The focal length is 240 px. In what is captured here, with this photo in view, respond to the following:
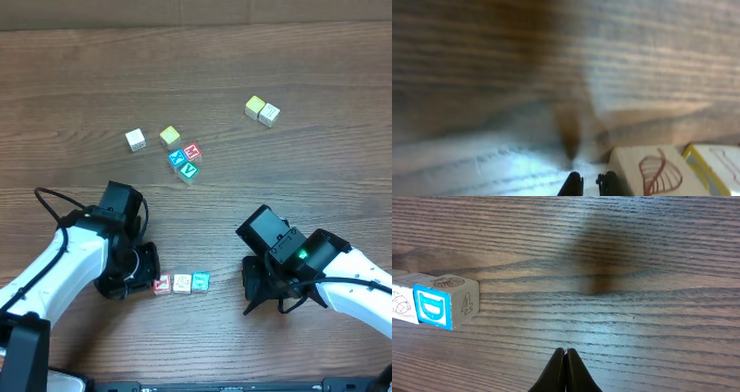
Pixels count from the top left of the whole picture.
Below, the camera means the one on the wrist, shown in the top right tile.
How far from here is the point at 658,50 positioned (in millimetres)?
77

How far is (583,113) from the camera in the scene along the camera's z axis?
8.7 cm

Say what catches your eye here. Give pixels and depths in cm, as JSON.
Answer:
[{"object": "whitish block", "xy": [729, 180], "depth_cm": 8.5}, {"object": "red block", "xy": [657, 180], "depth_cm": 8.5}]

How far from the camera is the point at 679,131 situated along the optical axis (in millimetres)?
99

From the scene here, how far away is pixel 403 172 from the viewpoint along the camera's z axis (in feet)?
0.295

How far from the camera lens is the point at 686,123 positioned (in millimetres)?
97

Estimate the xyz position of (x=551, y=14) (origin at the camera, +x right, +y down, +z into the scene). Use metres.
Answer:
(-0.004, -0.023, 0.067)

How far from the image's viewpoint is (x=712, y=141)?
10.6 cm

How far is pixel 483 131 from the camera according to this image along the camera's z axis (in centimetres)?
8.5

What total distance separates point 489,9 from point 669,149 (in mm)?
88

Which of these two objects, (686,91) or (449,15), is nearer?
(449,15)

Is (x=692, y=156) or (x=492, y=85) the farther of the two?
(x=692, y=156)

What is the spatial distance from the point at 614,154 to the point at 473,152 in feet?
0.180

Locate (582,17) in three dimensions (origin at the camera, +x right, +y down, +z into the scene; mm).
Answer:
(5, -24, 68)

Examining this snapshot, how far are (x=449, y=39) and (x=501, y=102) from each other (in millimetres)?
24

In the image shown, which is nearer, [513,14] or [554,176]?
[513,14]

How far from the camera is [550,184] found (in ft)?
0.344

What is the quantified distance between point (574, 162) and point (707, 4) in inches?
3.01
